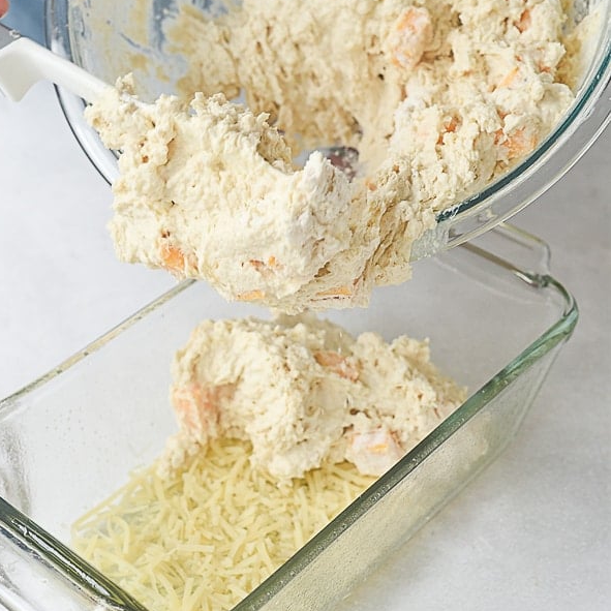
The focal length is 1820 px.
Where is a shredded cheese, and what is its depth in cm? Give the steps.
Location: (209, 528)
Edge pixels: (89, 561), (372, 479)
Span in pixels = √((372 - 89)² + (561 - 479)²) = 295 px
Real span ≈ 10.8 cm
Distance = focal length × real span / span in pixels = 1820 × 10.8 / 295 = 66.6 cm
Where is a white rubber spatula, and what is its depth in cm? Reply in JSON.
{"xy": [22, 60], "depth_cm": 63.8}
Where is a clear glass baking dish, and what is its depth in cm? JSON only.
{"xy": [132, 428], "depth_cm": 70.3}
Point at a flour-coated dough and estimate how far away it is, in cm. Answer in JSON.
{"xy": [362, 72], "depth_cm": 69.5}
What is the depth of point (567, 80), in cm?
65.0
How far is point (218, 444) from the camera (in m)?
0.694
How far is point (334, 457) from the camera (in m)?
0.682
